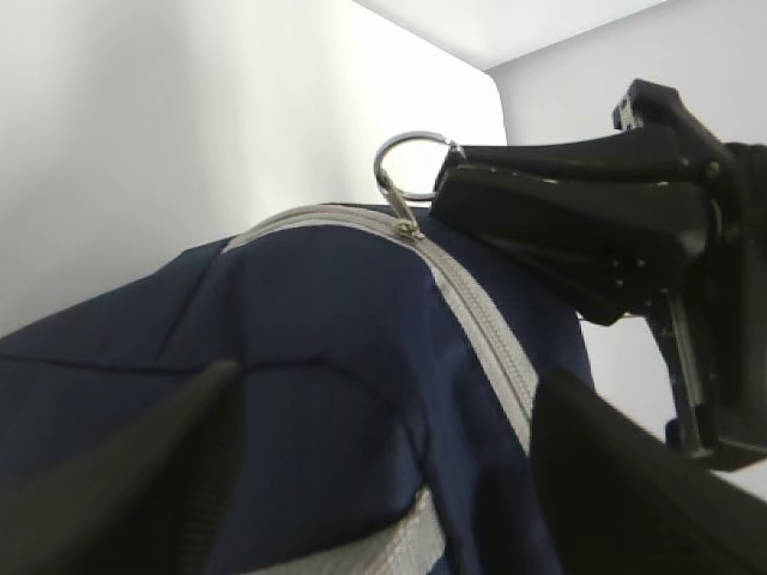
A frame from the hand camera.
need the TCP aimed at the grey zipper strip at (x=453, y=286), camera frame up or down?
up
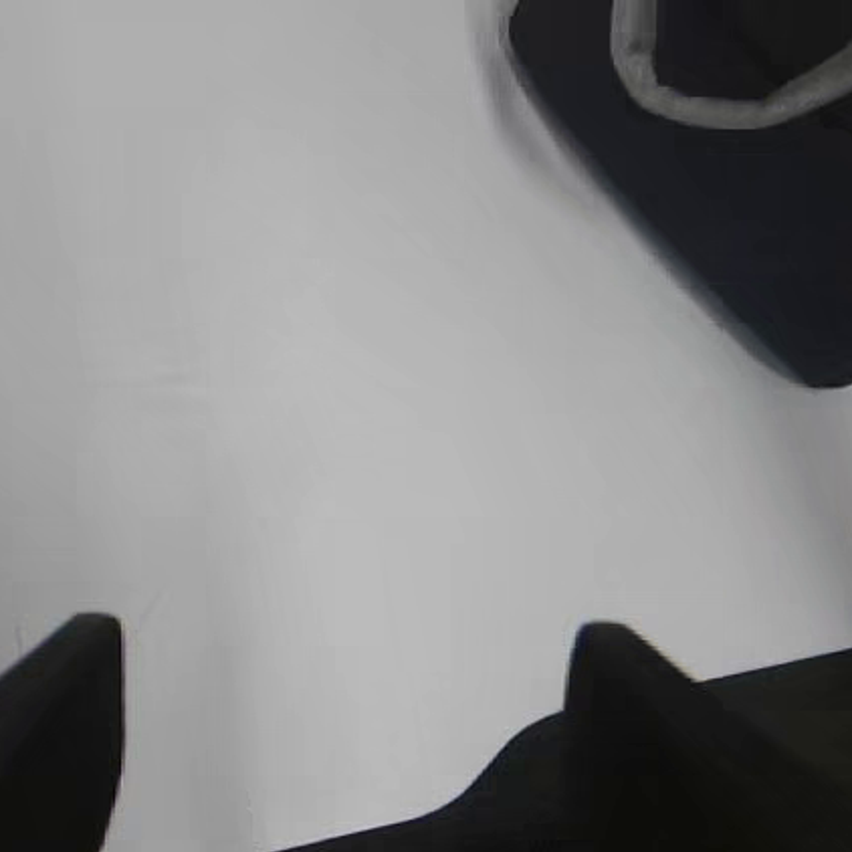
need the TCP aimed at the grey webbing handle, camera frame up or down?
up
